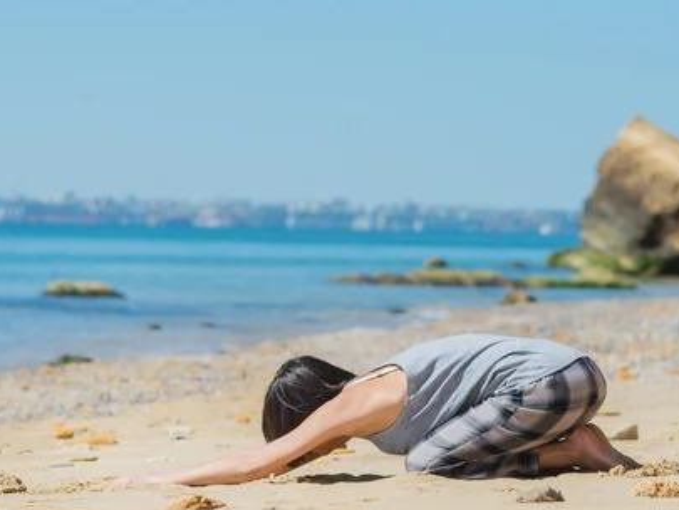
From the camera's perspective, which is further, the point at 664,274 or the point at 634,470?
the point at 664,274

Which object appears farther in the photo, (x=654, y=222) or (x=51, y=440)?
(x=654, y=222)

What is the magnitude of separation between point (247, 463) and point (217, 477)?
14cm

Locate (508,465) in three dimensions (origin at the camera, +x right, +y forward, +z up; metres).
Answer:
(0.71, 5.95, -0.88)

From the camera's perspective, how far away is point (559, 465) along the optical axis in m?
6.07

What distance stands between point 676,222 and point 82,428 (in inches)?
1728

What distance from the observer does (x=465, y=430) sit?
19.5 feet

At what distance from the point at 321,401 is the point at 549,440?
3.21ft

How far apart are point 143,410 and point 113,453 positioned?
11.5 feet

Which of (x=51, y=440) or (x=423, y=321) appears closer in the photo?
(x=51, y=440)

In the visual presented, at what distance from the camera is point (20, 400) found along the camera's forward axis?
13255 mm

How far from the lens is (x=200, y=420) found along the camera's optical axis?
34.7 feet

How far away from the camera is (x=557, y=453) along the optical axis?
19.8 feet

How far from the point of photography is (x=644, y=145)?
2066 inches

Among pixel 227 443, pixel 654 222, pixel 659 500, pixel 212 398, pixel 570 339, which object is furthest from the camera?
pixel 654 222

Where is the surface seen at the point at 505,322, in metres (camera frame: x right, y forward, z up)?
(2.95, 25.16, -1.21)

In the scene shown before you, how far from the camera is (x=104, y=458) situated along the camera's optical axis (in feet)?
25.7

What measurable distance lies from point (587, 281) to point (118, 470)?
39809 mm

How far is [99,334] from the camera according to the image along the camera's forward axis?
24.8 metres

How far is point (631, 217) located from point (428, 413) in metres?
48.5

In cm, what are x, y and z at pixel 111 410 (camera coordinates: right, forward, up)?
(-193, 1197, -131)

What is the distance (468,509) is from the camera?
5.09m

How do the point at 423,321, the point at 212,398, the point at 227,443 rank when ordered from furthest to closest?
1. the point at 423,321
2. the point at 212,398
3. the point at 227,443
